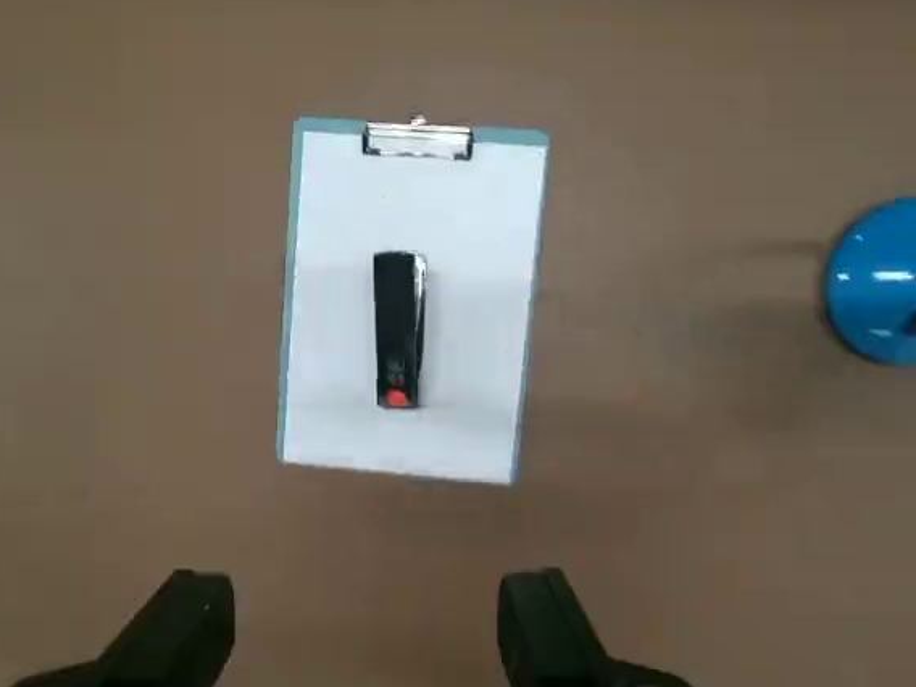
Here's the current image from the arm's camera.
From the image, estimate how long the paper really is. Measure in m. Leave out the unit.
0.313
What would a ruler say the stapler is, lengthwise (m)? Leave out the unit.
0.127
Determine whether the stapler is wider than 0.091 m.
no
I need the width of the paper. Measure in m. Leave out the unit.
0.218
